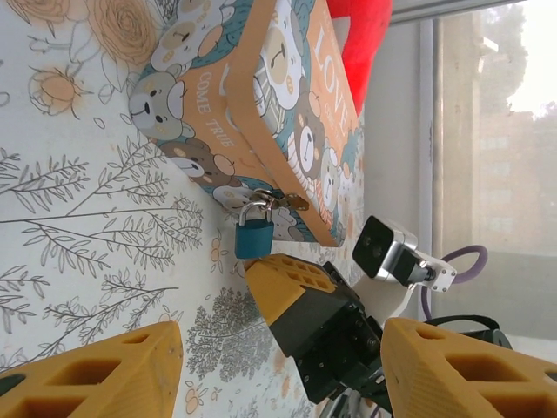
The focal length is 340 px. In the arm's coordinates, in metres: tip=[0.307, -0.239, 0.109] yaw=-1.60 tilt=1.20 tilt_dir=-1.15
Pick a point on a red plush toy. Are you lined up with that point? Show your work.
Red plush toy: at (360, 21)
Where the gripper would land if it went straight down: (49, 298)
Offset right in the picture ≈ 0.230 m
Offset up in the picture ≈ 0.196 m
Picture right, in the arm's axes = (cos(yaw), sin(yaw)) = (cos(-1.60), sin(-1.60)) = (-0.029, -1.000)
Picture up, in the arm's axes = (-sin(yaw), cos(yaw)) = (1.000, -0.029)
Move = offset right · picture right + offset up · picture up = 0.230 · (-0.029, -1.000) + 0.196 · (1.000, -0.029) = (0.189, -0.236) m
New position = tip + move = (0.307, -0.239) + (0.189, -0.236) = (0.496, -0.475) m
Length of the move = √(0.189² + (-0.236)²) = 0.302 m
Lined up (within 0.02 m)? 0.302 ≥ 0.02, so no
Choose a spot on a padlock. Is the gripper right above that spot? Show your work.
Padlock: at (254, 232)
Where the gripper would land if it went straight down: (49, 298)
Offset right in the picture ≈ 0.106 m
Offset up in the picture ≈ 0.017 m
Picture right, in the arm's axes = (cos(yaw), sin(yaw)) = (cos(-1.60), sin(-1.60)) = (-0.029, -1.000)
Picture up, in the arm's axes = (-sin(yaw), cos(yaw)) = (1.000, -0.029)
Move = offset right · picture right + offset up · picture up = 0.106 · (-0.029, -1.000) + 0.017 · (1.000, -0.029) = (0.014, -0.106) m
New position = tip + move = (0.307, -0.239) + (0.014, -0.106) = (0.321, -0.345) m
Length of the move = √(0.014² + (-0.106)²) = 0.107 m
Lined up (within 0.02 m)? 0.107 ≥ 0.02, so no
